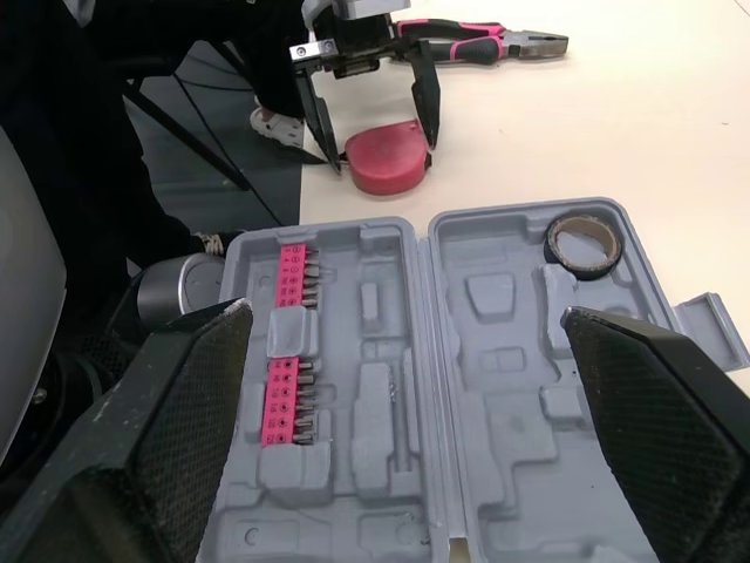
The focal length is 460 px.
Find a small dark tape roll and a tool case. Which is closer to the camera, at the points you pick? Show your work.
Small dark tape roll: at (587, 225), depth ≈ 27.8 cm
Tool case: at (454, 428), depth ≈ 21.9 cm
Depths: 21.9 < 27.8
Answer: tool case
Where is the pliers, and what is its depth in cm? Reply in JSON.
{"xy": [481, 43], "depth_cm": 38.9}
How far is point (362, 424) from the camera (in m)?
0.225
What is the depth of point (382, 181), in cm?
32.0
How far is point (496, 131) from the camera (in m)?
0.351
